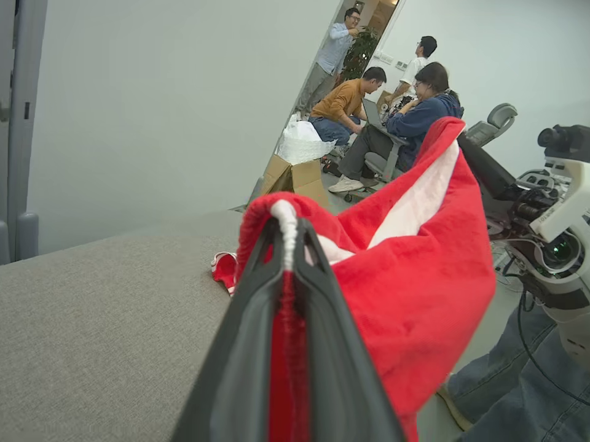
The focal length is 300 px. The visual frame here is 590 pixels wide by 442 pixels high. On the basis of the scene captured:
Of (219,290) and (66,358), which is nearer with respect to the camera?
(66,358)

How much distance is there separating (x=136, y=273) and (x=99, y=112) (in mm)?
452

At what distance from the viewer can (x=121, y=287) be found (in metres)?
0.425

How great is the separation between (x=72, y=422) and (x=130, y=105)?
685 millimetres

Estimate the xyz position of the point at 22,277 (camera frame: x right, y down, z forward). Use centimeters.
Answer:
(-35.9, 7.5, 37.1)

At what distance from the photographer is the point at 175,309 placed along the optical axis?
1.431 ft

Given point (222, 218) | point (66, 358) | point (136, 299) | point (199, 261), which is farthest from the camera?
point (222, 218)

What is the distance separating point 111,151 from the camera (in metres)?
0.750

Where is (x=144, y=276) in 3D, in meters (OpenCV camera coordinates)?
(-0.234, 0.087, 0.462)

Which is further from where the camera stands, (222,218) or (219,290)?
(222,218)

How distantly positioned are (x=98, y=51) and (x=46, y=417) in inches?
25.93

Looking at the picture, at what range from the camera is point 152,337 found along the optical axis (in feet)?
1.265

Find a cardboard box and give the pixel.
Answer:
(294, 178)

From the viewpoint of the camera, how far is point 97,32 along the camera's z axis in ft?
1.877

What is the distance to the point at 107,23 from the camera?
1.908 feet

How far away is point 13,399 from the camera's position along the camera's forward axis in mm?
264

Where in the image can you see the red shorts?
(420, 275)

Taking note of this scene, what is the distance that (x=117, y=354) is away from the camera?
0.346 meters

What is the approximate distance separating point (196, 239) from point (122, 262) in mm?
155
